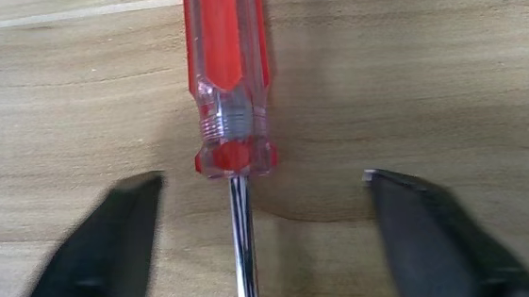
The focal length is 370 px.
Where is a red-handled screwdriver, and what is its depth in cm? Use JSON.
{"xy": [228, 69], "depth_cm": 10.5}
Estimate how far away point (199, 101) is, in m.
0.110
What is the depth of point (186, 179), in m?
0.116
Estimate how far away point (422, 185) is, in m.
0.091
